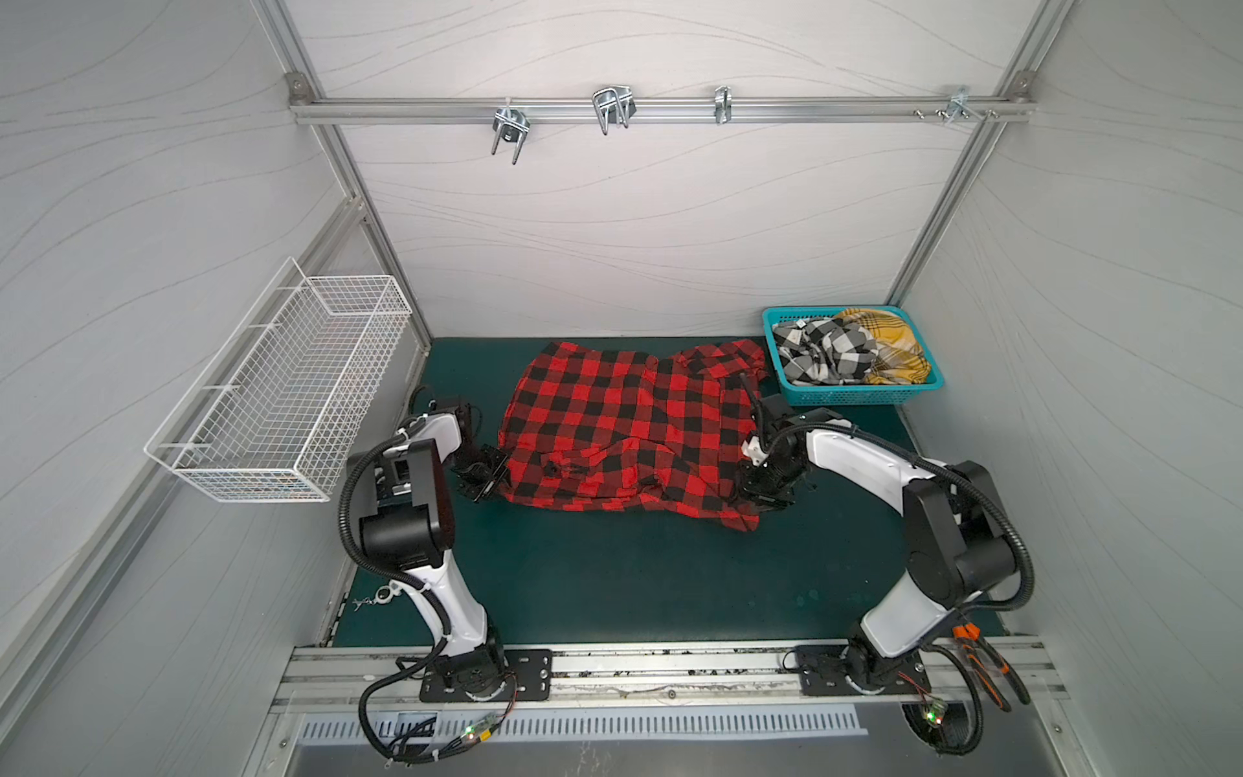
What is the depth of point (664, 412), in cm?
109.5
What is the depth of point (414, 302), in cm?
116.8
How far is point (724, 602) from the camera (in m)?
0.830
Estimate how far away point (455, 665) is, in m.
0.640
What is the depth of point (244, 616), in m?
0.678
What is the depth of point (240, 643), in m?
0.669
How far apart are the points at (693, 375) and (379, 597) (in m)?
0.783
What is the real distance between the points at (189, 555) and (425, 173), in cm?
72.9
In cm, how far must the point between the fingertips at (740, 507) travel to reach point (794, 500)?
11.2
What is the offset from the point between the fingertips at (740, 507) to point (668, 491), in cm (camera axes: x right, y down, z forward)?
-13.4, -2.4, 2.9
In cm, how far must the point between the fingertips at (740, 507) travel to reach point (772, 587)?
14.6
